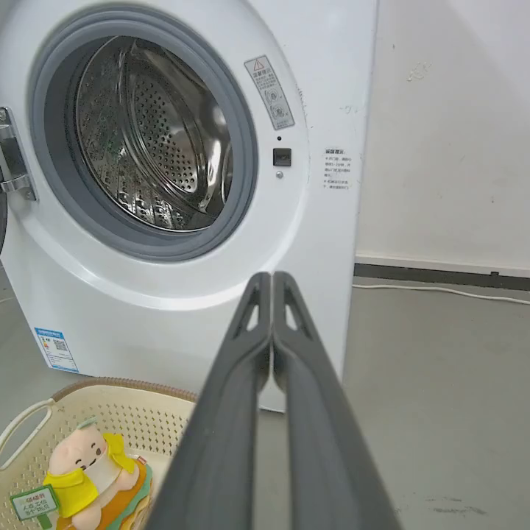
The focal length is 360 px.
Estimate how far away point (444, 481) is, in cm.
55.5
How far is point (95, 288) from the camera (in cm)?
60.3
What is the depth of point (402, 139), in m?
0.868
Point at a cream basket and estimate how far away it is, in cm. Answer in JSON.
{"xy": [138, 409], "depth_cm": 57.6}
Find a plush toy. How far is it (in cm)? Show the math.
Position in the image: (99, 481)
Edge pixels: (47, 474), (152, 474)
Span in pixels = 152 - 47 = 105 px
True span ≈ 14.1 cm
Distance = focal length * true span / span in pixels = 360 * 14.1 / 105 = 48.3 cm
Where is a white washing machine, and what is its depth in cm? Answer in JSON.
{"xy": [142, 138], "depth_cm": 77.6}
